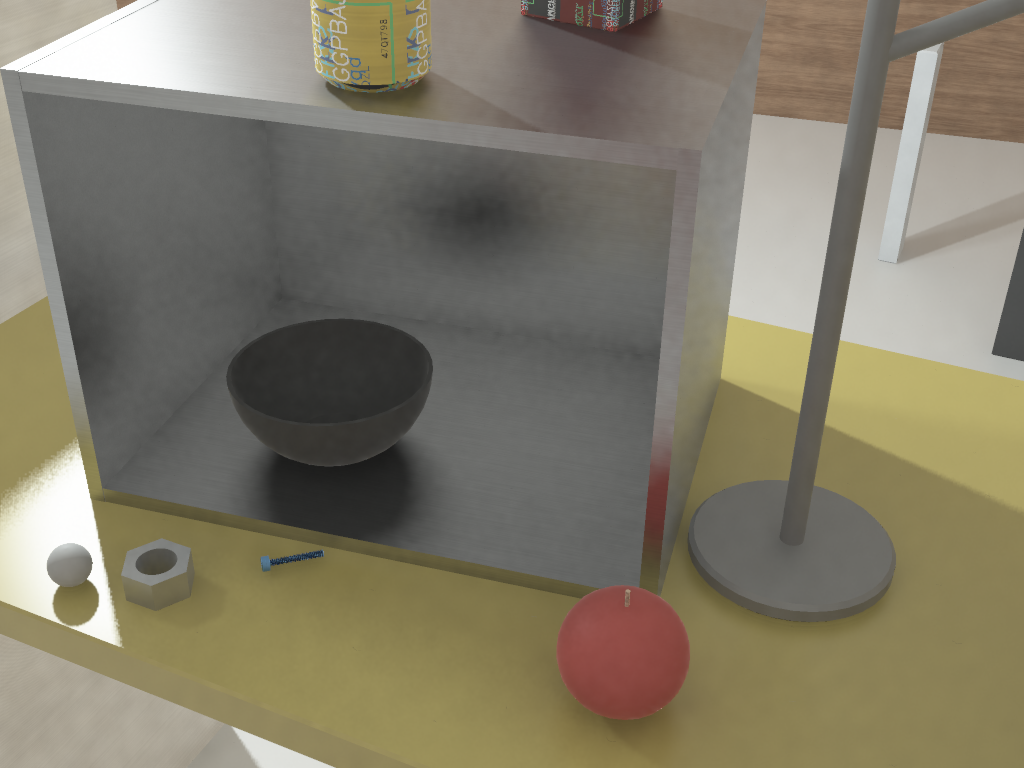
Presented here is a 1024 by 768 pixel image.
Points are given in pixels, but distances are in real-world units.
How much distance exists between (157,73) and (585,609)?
14.70 inches

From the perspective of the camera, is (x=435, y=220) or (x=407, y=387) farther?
(x=435, y=220)

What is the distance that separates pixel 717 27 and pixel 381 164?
308mm

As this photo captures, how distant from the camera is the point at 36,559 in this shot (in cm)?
78.8

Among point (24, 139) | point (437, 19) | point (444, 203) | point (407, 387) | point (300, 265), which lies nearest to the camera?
point (24, 139)

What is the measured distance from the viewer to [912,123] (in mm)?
2786

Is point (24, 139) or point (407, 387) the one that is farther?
point (407, 387)

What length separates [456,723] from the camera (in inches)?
26.67

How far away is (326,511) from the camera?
32.09 inches

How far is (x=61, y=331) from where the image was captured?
0.770m

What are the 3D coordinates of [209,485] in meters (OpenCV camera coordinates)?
(-0.204, 0.068, 0.837)

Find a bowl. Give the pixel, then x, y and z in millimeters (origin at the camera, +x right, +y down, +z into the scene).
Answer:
[330,389], at (-134, 4, 916)

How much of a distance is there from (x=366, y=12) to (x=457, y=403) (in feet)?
1.183

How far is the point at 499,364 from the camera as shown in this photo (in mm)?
975

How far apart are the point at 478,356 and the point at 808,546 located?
1.040 feet

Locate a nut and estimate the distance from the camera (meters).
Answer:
(158, 574), 0.746 meters

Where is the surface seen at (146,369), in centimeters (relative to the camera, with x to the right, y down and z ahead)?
(-25.4, -1.0, 86.3)

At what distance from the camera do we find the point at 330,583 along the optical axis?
30.40 inches

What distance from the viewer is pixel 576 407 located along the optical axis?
0.924m
